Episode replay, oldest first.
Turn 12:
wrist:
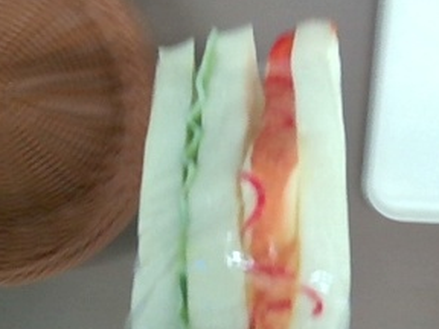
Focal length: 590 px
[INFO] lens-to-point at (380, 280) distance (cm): 50.5
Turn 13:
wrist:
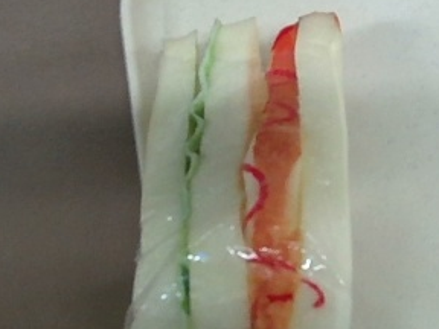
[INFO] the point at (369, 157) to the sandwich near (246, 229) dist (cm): 8.6
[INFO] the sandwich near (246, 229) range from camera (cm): 11.9
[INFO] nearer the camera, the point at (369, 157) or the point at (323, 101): point at (323, 101)
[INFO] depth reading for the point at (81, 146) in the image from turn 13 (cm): 21.5
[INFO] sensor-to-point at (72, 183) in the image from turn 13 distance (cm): 21.8
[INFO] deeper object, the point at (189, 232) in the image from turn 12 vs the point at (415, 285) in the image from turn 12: point at (415, 285) in the image from turn 12
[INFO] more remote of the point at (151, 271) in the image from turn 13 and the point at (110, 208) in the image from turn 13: point at (110, 208) in the image from turn 13
